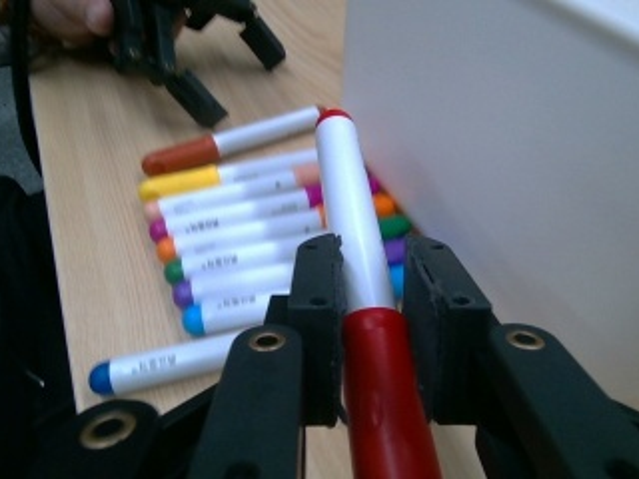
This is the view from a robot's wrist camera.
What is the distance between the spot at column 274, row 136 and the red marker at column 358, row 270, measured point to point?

216 millimetres

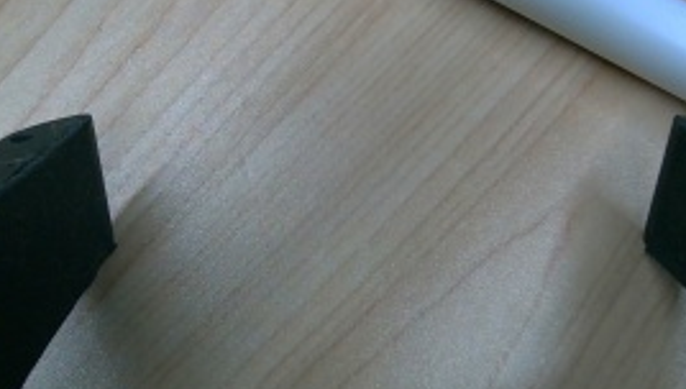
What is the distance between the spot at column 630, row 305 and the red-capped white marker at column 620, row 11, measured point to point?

50 millimetres

